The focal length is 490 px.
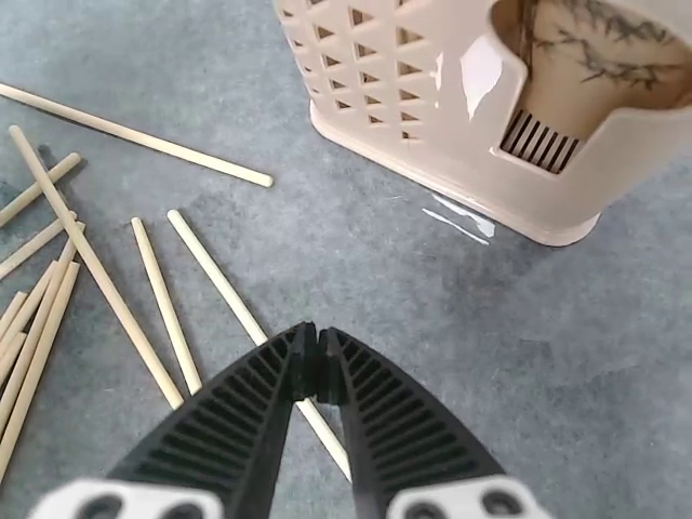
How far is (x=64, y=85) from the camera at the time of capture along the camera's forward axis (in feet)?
0.90

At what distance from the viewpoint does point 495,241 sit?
22.6cm

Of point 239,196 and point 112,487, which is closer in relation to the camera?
point 112,487

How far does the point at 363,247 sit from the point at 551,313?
3.53 inches

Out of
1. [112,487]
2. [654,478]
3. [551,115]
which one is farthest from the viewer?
[654,478]

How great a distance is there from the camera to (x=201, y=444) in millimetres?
87

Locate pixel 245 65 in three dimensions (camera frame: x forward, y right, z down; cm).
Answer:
(26.4, -6.0, -10.5)

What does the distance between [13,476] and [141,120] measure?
0.18 meters

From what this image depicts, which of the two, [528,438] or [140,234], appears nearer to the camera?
[528,438]

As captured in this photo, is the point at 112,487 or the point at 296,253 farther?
the point at 296,253

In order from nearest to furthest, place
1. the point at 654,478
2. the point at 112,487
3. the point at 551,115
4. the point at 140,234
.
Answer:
the point at 112,487 → the point at 551,115 → the point at 654,478 → the point at 140,234

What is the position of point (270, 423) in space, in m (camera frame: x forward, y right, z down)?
(0.097, -0.017, 0.032)

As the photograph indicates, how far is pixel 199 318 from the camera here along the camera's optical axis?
0.23 m

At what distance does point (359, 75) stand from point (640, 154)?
9.3 centimetres

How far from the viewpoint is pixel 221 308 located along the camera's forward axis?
0.23 metres

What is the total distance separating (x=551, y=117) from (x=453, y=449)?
0.348 feet

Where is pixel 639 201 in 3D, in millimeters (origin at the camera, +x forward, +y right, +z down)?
(224, 130, -27)

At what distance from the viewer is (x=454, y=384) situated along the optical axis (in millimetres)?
213

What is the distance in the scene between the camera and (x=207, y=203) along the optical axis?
0.25 meters

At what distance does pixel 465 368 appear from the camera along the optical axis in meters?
0.21

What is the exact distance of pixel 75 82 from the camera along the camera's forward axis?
0.896ft

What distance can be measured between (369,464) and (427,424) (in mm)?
15

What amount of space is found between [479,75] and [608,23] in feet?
0.13
